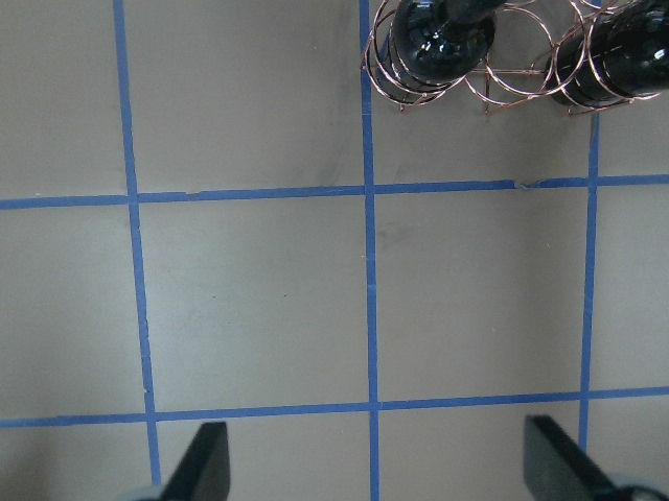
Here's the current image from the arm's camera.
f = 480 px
Prompt: Up or down in my own frame, to aim at the bottle at (630, 39)?
(A) up (B) down
Response: (A)

Prompt: Could you tell me how far to the left or right the bottle at (630, 39) is from the fingers?
(A) 20.4 centimeters to the left (B) 20.4 centimeters to the right
Response: (B)

Prompt: Is the gripper going to be short of the bottle at (630, 39) even after moving 10 centimeters in the direction it points?
(A) Yes (B) No
Response: (A)

